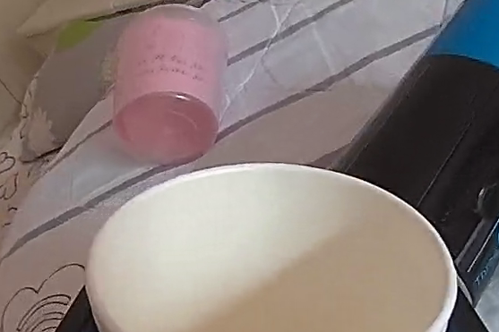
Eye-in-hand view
### If the camera focused exactly on the pink jar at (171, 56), would the white paper cup be blurred because it lies behind the focus or in front of the focus?
in front of the focus

### Suppose the robot is aiming for the pink jar but is positioned above the white paper cup by mistake. To fix this, should it move left or right?
left

### Is the list [the white paper cup, the pink jar] already sorted by image x from largest to smallest, with x growing rightward?
yes

### Moving straight from the camera at a steady speed, which of the pink jar or the white paper cup would be reached later?
the pink jar

### If fog creeps into the image from the bottom edge, which of the pink jar or the white paper cup is swallowed first?
the white paper cup

